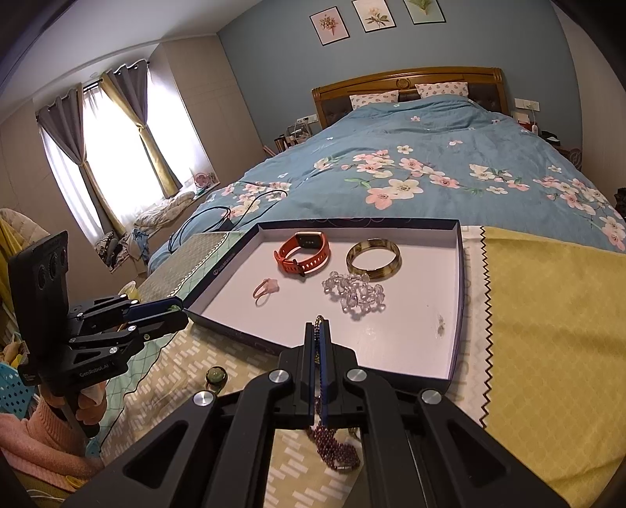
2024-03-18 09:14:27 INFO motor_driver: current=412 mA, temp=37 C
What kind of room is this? a bedroom
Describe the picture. A black gripper reaches towards a shallow box lid holding a fitness watch and some jewellery, with a large flowery bed behind it and another gripper at the left.
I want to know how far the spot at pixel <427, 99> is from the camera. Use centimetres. 131.2
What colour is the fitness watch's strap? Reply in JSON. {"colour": "red"}
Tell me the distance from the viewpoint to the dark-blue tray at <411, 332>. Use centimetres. 18.6
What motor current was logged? The logged motor current was 412 mA.
